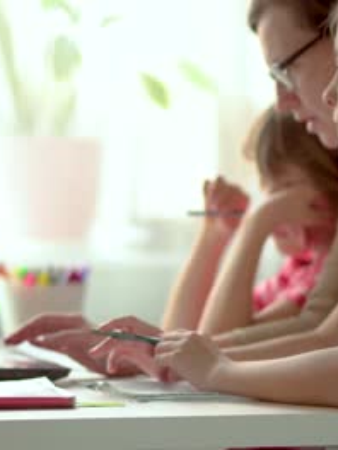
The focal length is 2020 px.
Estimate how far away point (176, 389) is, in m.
2.310
